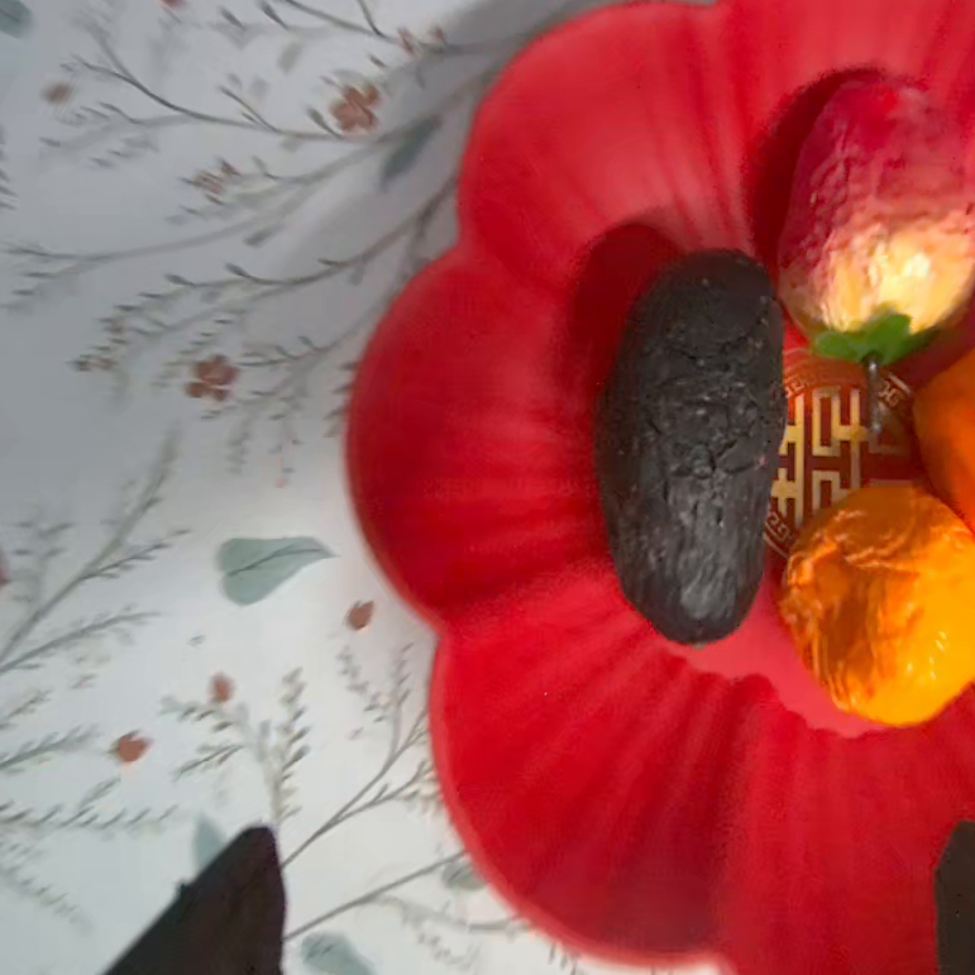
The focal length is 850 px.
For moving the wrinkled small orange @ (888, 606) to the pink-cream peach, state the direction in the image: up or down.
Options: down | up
up
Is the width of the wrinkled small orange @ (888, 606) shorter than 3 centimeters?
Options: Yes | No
No
